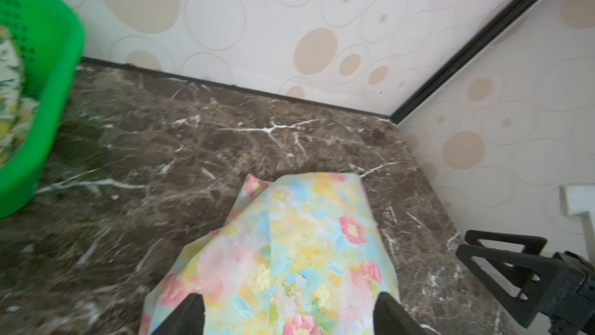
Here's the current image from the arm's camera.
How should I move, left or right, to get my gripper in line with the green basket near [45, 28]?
left
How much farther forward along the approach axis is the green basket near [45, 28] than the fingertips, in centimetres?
24.3 centimetres
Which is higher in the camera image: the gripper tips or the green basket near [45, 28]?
the green basket near [45, 28]
